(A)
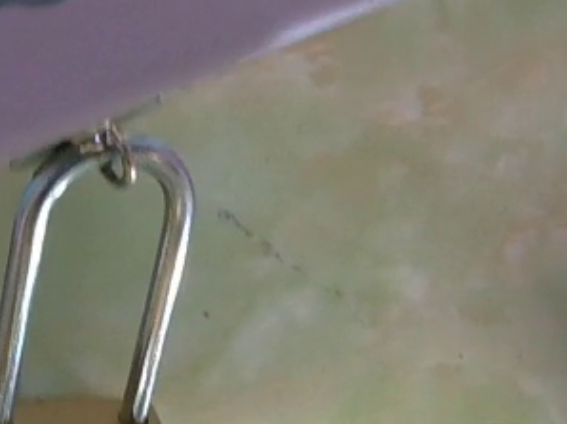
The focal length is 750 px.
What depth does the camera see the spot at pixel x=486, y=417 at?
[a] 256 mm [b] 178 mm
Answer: b
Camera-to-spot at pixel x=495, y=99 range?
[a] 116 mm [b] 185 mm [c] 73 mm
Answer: b
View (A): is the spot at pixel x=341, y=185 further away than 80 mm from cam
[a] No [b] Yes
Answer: b
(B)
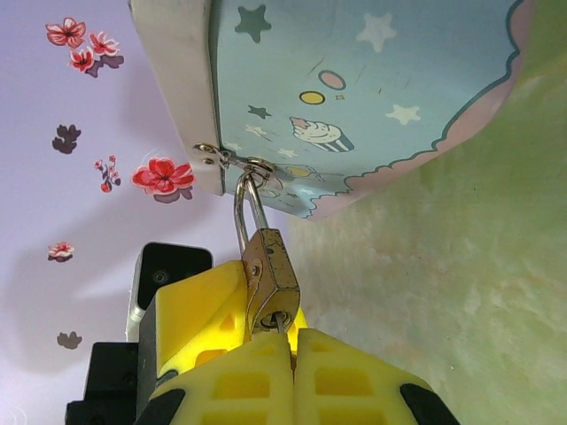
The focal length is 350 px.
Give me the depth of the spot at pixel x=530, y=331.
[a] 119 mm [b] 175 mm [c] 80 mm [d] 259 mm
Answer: a
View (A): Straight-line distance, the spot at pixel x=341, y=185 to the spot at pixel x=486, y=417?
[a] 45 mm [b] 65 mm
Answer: b
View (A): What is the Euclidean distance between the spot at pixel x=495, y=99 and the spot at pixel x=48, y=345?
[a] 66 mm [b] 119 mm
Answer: b
